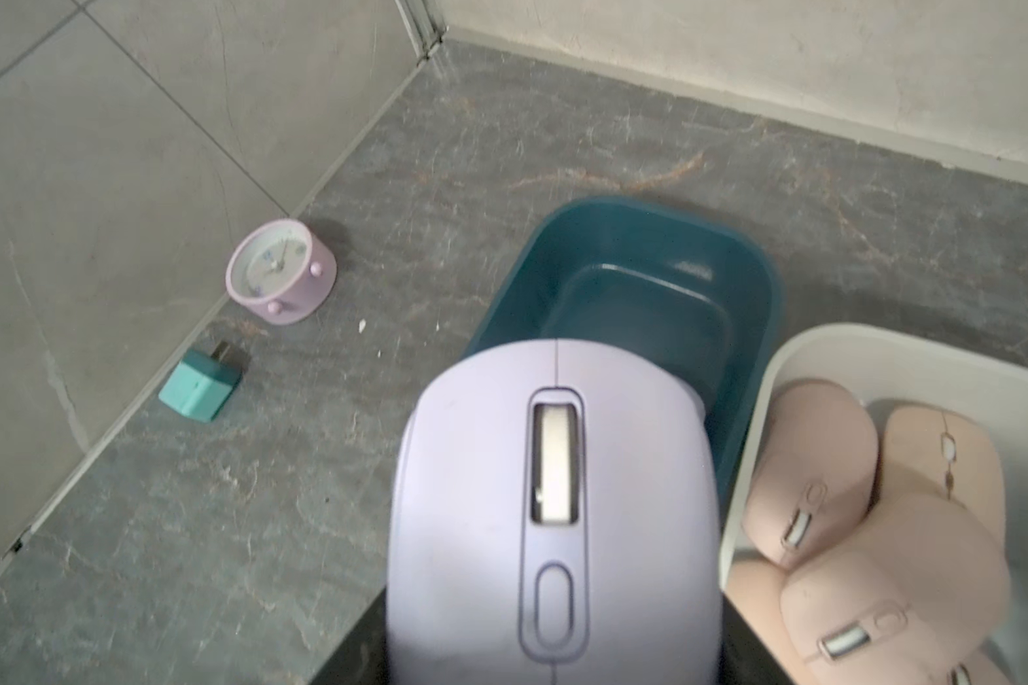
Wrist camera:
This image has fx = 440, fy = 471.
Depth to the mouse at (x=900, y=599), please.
About 8 in.
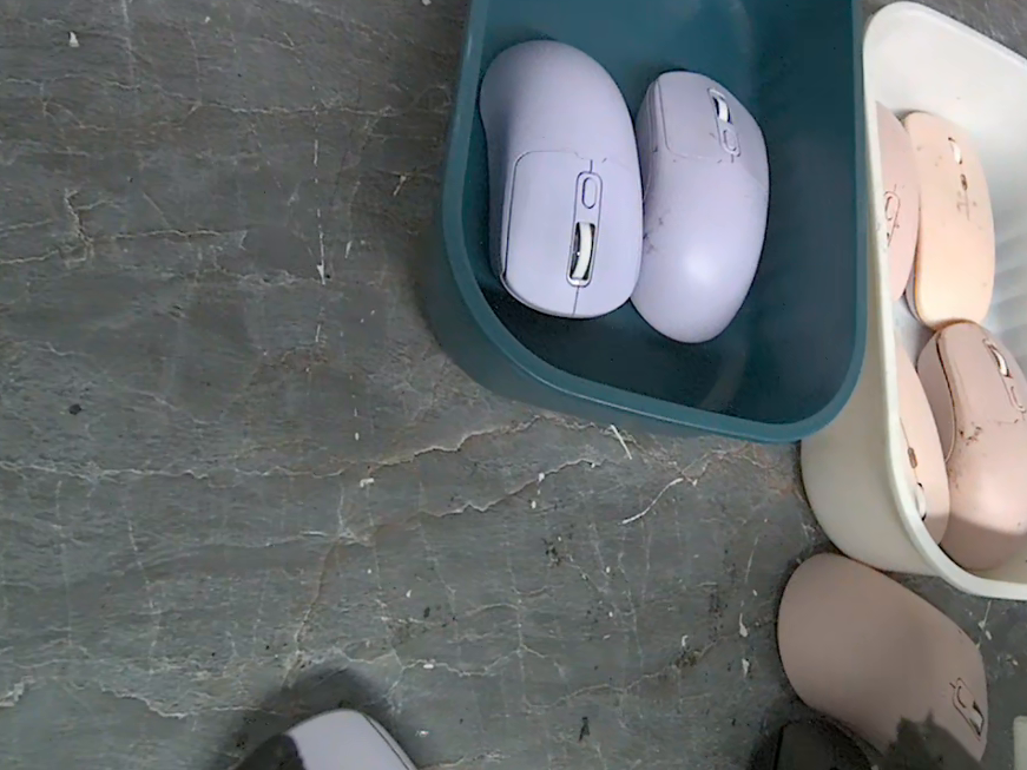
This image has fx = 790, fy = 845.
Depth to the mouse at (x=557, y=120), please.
About 11 in.
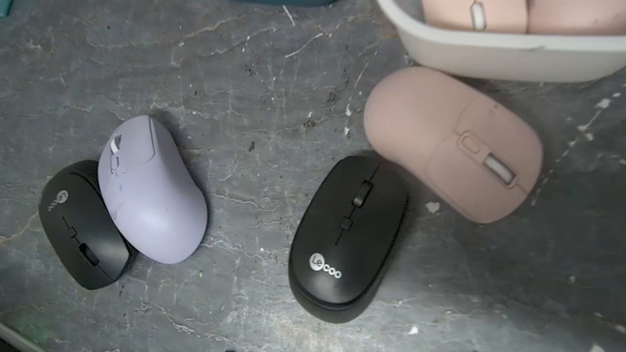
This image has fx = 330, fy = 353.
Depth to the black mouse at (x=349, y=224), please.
About 7 in.
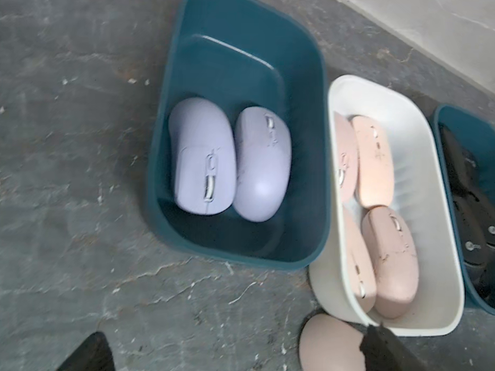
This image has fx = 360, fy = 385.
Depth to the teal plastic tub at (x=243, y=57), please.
About 16 in.
